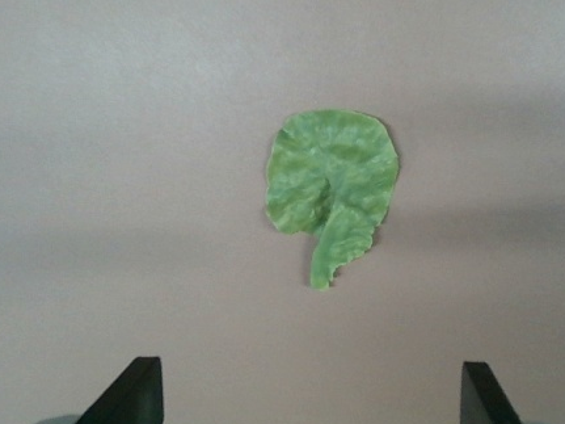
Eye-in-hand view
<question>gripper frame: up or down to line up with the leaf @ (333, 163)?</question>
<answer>up</answer>
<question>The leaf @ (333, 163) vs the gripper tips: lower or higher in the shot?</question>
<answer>Higher</answer>
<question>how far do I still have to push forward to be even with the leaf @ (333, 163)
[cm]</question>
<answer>24.9</answer>
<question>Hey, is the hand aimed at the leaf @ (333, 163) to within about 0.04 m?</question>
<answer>Nope</answer>
